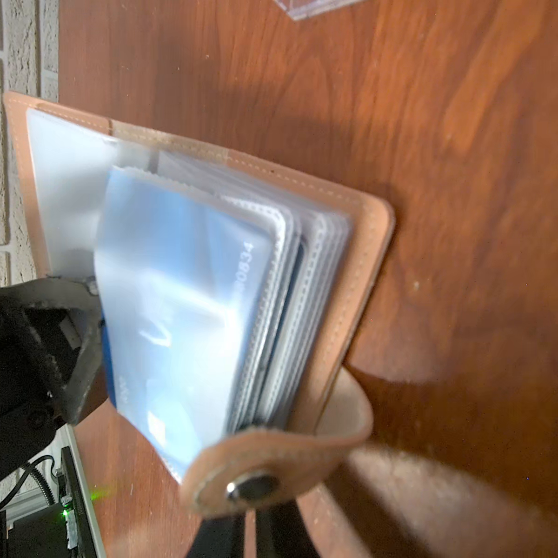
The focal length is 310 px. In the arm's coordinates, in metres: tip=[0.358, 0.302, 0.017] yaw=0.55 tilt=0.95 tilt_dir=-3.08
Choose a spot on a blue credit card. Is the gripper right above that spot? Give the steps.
Blue credit card: at (189, 270)
Going straight down, the gripper lands at: (280, 439)
Gap right in the picture ≈ -0.002 m
Gap up in the picture ≈ 0.052 m
Picture right, in the arm's axes = (cos(yaw), sin(yaw)) = (cos(0.55), sin(0.55)) = (0.853, 0.523)
Picture up, in the arm's axes = (-sin(yaw), cos(yaw)) = (-0.523, 0.853)
Move = gap right × picture right + gap up × picture up = -0.002 × (0.853, 0.523) + 0.052 × (-0.523, 0.853) = (-0.029, 0.043) m
Target = tip + move = (0.358, 0.302) + (-0.029, 0.043) = (0.329, 0.345) m
Length of the move = √((-0.029)² + 0.043²) = 0.052 m
Lined up (within 0.02 m)? 0.052 ≥ 0.02, so no
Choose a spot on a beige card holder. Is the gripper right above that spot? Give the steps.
Beige card holder: at (359, 233)
Going straight down, the gripper lands at: (280, 439)
Gap right in the picture ≈ 0.029 m
Gap up in the picture ≈ 0.061 m
Picture right, in the arm's axes = (cos(yaw), sin(yaw)) = (cos(0.55), sin(0.55)) = (0.853, 0.523)
Picture up, in the arm's axes = (-sin(yaw), cos(yaw)) = (-0.523, 0.853)
Move = gap right × picture right + gap up × picture up = 0.029 × (0.853, 0.523) + 0.061 × (-0.523, 0.853) = (-0.007, 0.067) m
Target = tip + move = (0.358, 0.302) + (-0.007, 0.067) = (0.351, 0.369) m
Length of the move = √((-0.007)² + 0.067²) = 0.067 m
Lined up (within 0.02 m)? 0.067 ≥ 0.02, so no
